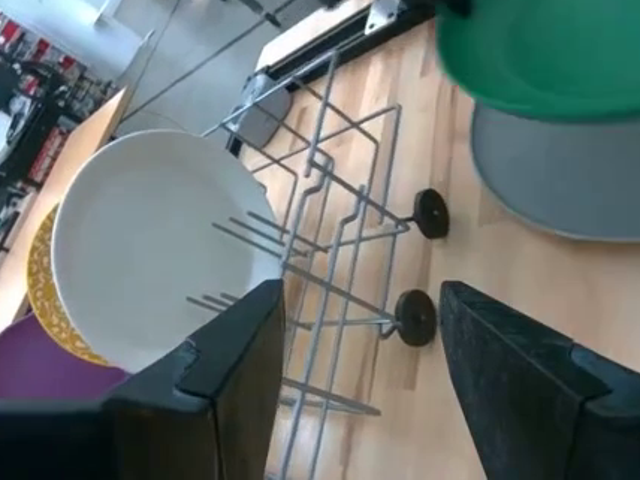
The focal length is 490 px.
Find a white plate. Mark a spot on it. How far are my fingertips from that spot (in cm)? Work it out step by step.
Where the fingertips would meet: at (364, 300), depth ~ 11.0 cm
White plate: at (151, 278), depth ~ 43.3 cm
Ahead = object depth - fingertip depth = 43.3 - 11.0 = 32.3 cm
Right of the fingertips ~ -16.0 cm
Down from the fingertips ~ 3.7 cm
Distance = sqrt(ahead**2 + right**2 + down**2) = sqrt(32.3**2 + (-16.0)**2 + 3.7**2) = 36.2 cm
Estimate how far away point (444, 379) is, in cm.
36.2
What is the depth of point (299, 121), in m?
0.702
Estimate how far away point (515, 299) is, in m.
0.353
